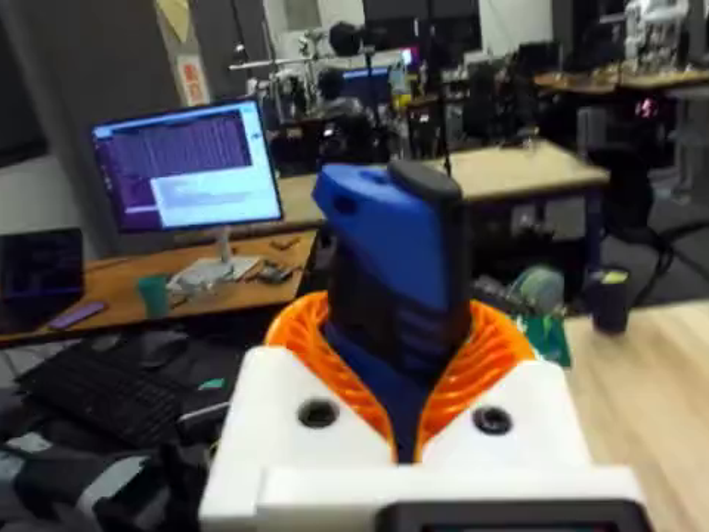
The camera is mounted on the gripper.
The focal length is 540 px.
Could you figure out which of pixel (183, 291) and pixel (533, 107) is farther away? pixel (533, 107)
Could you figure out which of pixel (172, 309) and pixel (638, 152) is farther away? pixel (638, 152)
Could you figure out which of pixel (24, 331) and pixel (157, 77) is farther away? pixel (157, 77)
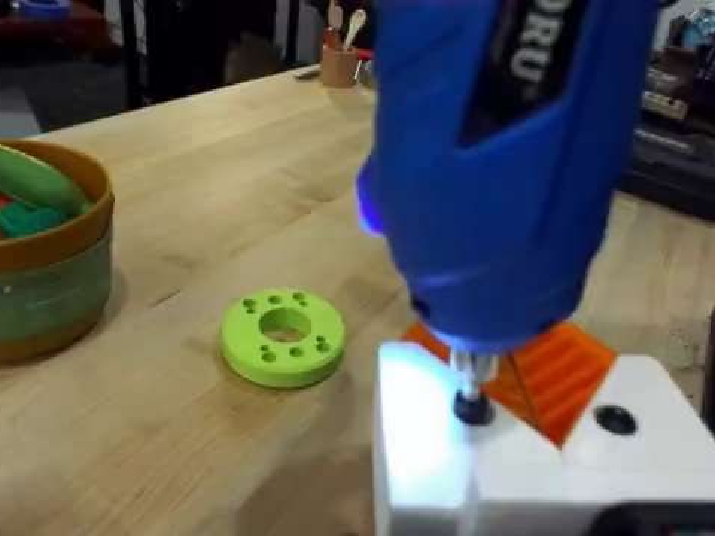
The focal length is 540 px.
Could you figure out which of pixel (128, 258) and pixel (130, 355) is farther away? pixel (128, 258)
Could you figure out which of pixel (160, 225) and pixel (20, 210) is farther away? pixel (160, 225)
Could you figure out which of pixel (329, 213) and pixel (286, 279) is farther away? pixel (329, 213)
